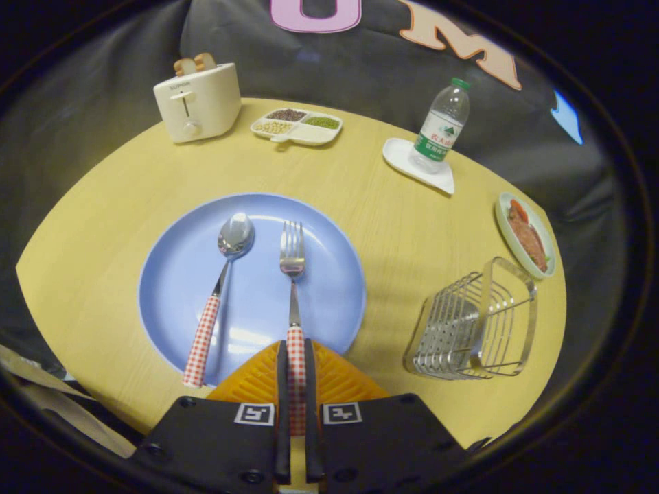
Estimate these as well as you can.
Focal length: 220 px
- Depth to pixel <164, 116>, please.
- 25.3 cm
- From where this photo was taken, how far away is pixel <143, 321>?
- 12.9 cm
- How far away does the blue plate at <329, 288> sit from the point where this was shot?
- 20.7 cm
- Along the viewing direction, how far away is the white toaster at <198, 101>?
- 25.0 cm
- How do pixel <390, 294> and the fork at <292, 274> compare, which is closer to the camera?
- the fork at <292, 274>
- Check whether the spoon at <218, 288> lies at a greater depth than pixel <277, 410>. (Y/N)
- Y
